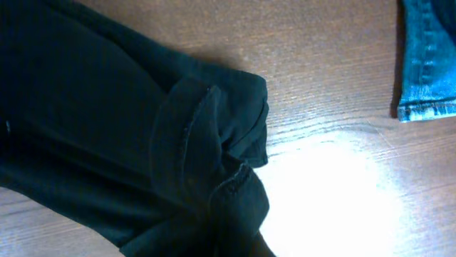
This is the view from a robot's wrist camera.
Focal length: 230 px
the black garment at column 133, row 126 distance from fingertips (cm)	10.2
